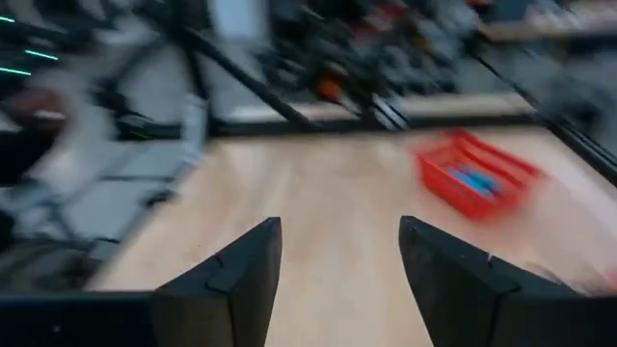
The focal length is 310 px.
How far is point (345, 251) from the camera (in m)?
0.401
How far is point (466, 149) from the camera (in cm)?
51.4
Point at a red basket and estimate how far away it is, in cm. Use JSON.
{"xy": [461, 150], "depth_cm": 52.1}
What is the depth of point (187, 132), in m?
0.670
